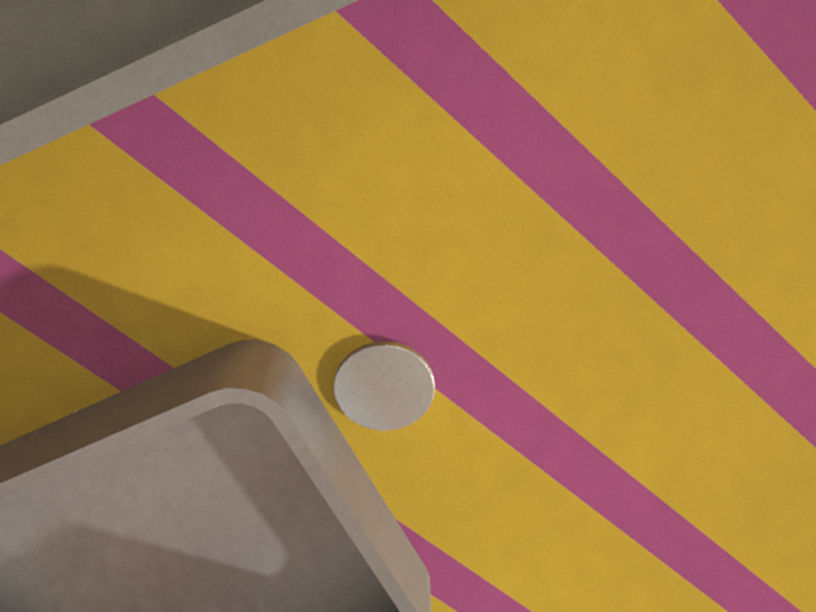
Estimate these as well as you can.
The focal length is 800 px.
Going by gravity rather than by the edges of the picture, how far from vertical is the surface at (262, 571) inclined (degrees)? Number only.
90
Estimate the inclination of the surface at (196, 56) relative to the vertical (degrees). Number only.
90
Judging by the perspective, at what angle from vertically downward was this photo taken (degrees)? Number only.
26
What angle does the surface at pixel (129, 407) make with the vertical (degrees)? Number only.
0
